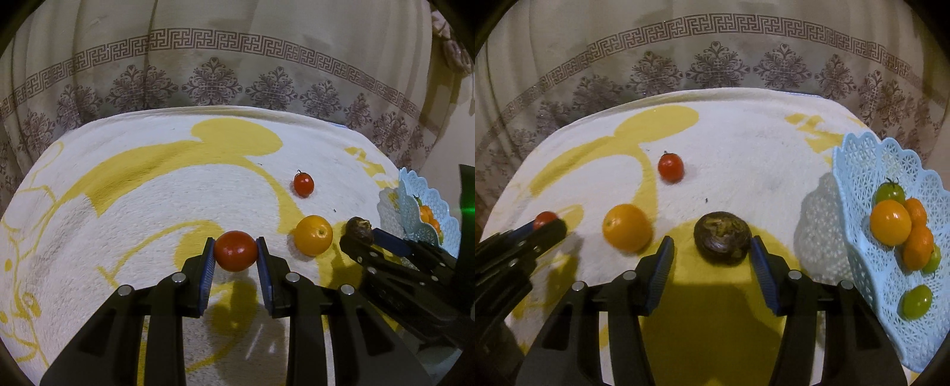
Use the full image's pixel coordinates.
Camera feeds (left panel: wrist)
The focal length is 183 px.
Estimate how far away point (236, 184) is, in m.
0.211
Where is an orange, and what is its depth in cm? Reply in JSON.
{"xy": [313, 236], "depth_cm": 13.8}
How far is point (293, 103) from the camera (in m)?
0.438
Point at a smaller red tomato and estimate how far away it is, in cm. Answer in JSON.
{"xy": [304, 184], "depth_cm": 20.3}
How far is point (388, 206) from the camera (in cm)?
21.4
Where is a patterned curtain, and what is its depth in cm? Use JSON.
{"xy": [207, 68], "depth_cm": 33.5}
